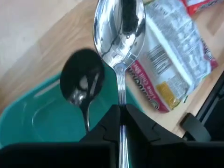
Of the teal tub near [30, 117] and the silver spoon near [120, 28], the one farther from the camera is the teal tub.
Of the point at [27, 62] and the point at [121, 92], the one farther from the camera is the point at [27, 62].
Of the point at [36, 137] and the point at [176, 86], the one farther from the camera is the point at [176, 86].
